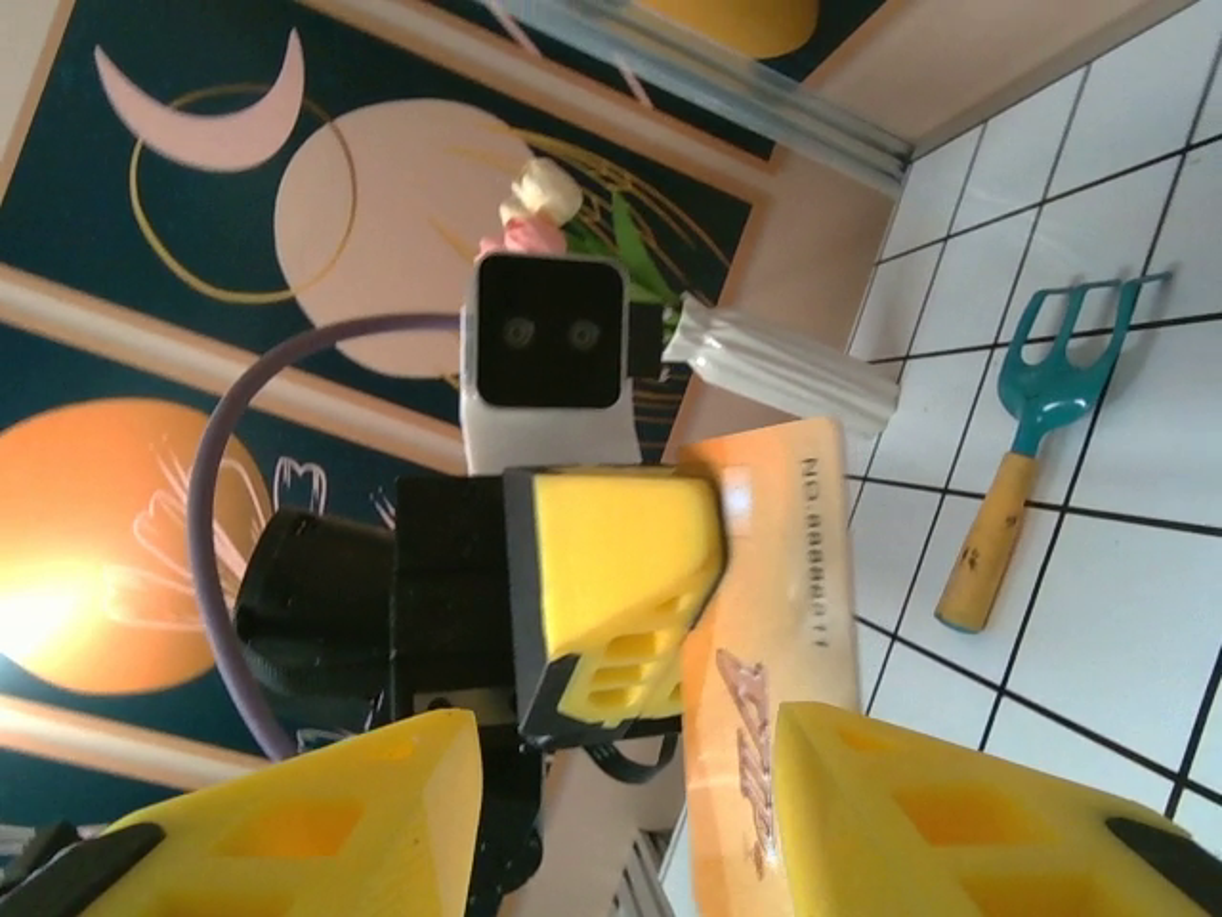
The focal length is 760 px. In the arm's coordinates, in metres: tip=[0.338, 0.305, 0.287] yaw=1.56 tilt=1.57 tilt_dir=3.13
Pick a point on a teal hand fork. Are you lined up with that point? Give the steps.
Teal hand fork: pixel (1051, 392)
Where the gripper would land if lowered straight down: right of the image
Offset right in the image: about 0.028 m (measured parallel to the ground, though from here the point appears left of the landing spot)
Offset up in the image: about 0.304 m
Image right, in the arm's axes = (cos(yaw), sin(yaw)) = (cos(1.56), sin(1.56)) = (0.011, 1.000)
Image up, in the arm's axes = (-sin(yaw), cos(yaw)) = (-1.000, 0.011)
Move = offset right * image right + offset up * image up = 0.028 * (0.011, 1.000) + 0.304 * (-1.000, 0.011) = (-0.304, 0.031) m
Goal = tip + move = (0.338, 0.305) + (-0.304, 0.031) = (0.034, 0.336) m
Length of the move = sqrt((-0.304)^2 + 0.031^2) = 0.306 m
Lined up (within 0.02 m)? 0.306 >= 0.02, so no
